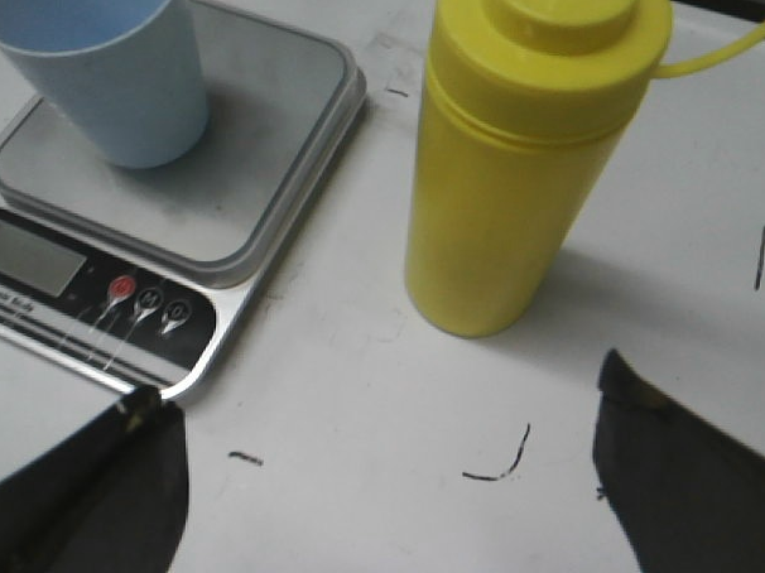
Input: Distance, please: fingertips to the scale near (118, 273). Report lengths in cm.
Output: About 20.7cm straight-line.
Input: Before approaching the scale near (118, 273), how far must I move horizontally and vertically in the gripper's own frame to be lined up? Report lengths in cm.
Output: Go 12.1cm left and 3.6cm down.
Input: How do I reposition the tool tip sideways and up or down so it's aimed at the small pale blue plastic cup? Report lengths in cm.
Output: Shift 8.8cm left and 6.5cm up.
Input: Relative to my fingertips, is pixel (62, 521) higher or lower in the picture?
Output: Pixel (62, 521) is lower in the picture.
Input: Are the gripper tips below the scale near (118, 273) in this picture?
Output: Yes.
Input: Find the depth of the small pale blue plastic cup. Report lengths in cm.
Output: Estimated at 21.9cm.
